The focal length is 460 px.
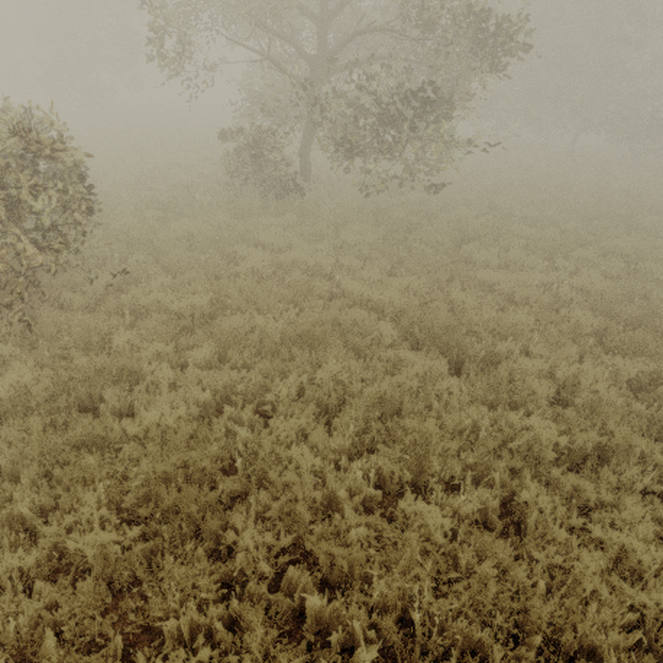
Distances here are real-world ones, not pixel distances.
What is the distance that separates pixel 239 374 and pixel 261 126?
1002 centimetres

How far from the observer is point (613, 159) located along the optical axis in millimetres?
30583

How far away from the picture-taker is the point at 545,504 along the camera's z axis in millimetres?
4138

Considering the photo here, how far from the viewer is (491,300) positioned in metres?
8.83

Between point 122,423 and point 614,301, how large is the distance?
8.30m

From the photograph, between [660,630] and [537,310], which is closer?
[660,630]

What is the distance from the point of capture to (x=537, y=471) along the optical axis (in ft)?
16.7

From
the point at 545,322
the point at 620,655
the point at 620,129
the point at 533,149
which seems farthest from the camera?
the point at 533,149

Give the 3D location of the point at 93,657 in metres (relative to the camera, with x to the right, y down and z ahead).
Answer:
(-1.51, 2.05, 2.85)

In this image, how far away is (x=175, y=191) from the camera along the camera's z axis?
14.3m

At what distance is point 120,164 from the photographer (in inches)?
705

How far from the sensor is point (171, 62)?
39.5 ft

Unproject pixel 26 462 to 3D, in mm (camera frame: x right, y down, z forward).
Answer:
(-2840, 1214, 4111)

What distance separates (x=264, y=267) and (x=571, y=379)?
555 centimetres

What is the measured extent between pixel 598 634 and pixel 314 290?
21.2 feet

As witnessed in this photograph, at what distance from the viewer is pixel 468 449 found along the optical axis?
5.29m

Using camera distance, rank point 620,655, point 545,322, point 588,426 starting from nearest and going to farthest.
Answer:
point 620,655 < point 588,426 < point 545,322

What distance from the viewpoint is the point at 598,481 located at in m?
4.86

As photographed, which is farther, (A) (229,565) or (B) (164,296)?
(B) (164,296)

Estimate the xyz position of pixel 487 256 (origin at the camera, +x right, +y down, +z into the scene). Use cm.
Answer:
(340, -167, 1056)

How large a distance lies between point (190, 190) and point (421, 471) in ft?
40.1

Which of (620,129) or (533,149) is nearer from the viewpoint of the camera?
(620,129)
